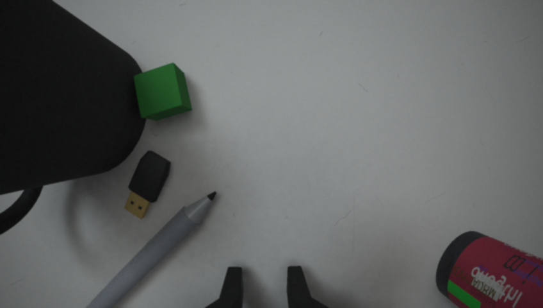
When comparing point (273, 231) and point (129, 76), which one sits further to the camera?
point (273, 231)

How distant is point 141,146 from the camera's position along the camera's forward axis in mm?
142

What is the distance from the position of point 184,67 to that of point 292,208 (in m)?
0.10

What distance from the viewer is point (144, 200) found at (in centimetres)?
13.7

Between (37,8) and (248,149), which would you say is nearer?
(37,8)

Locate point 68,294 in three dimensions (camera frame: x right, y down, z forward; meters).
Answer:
(-0.142, 0.098, 0.142)

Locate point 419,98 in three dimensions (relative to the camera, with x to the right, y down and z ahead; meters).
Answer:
(0.088, -0.033, 0.149)

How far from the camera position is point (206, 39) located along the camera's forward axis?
14.1cm

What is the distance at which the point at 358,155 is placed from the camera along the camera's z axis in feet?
0.49

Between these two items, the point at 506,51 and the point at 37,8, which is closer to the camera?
the point at 37,8

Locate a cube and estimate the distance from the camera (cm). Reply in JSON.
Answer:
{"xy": [162, 92], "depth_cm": 12.1}

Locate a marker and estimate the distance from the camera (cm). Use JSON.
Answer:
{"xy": [153, 253], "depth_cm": 13.1}

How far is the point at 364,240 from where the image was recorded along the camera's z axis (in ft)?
0.49

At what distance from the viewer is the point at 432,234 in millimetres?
153

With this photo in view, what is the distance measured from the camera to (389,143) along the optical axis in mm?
149

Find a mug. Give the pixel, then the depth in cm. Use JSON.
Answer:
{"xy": [59, 102], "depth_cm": 6.7}

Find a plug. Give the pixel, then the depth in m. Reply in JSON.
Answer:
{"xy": [147, 183], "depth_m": 0.135}

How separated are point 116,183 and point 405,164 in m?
0.17

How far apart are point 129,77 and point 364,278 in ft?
0.56

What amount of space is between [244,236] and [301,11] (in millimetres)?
129

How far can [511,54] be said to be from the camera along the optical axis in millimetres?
152
